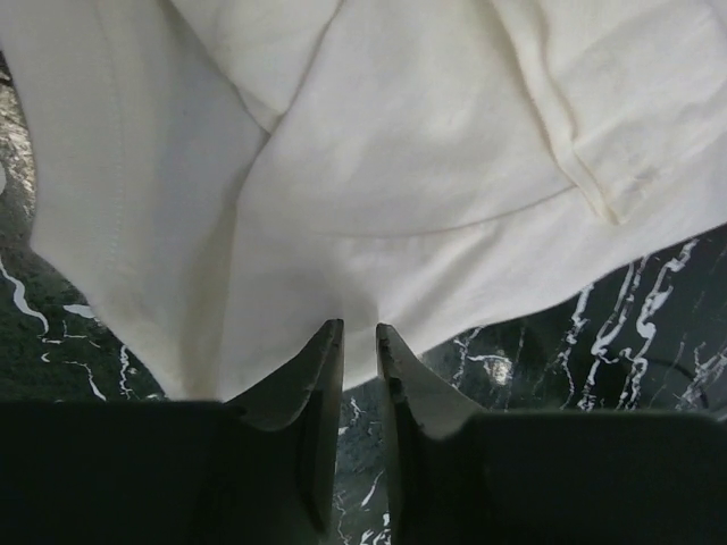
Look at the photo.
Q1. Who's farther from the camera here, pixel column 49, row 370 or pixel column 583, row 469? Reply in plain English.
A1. In terms of distance to the camera, between pixel column 49, row 370 and pixel column 583, row 469 the larger belongs to pixel column 49, row 370.

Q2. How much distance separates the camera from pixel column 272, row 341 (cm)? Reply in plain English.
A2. The depth of pixel column 272, row 341 is 16.0 centimetres.

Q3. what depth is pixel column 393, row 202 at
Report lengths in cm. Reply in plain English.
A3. Looking through the camera, pixel column 393, row 202 is about 15.1 centimetres away.

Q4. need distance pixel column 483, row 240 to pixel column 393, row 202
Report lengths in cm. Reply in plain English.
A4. The distance from pixel column 483, row 240 to pixel column 393, row 202 is 3.9 centimetres.

